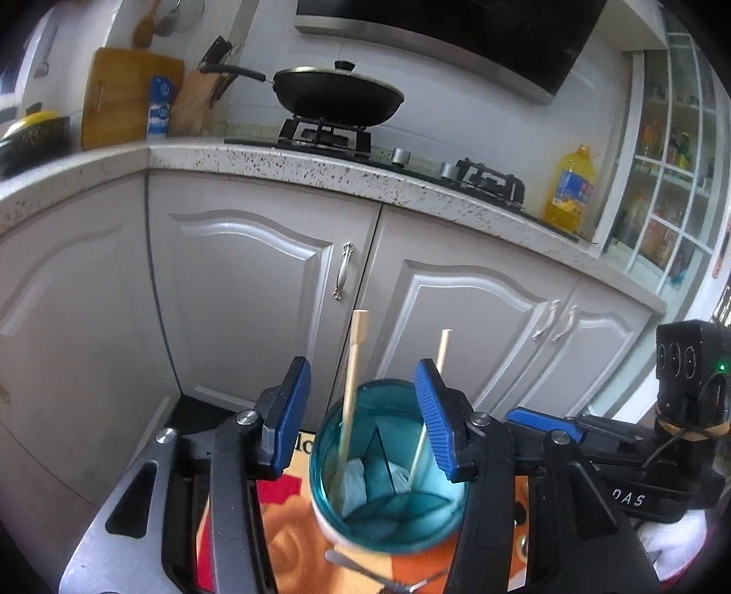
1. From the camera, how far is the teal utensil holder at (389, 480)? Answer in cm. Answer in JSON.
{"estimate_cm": 18.6}
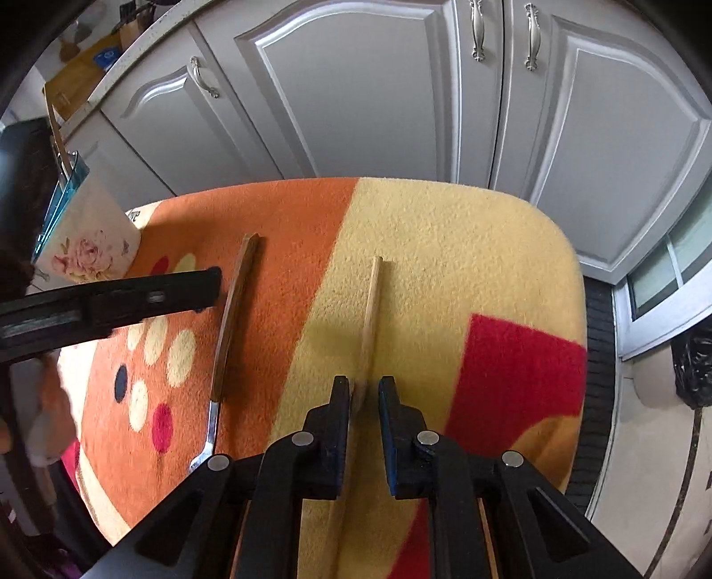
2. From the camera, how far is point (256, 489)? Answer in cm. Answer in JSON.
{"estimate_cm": 5.6}
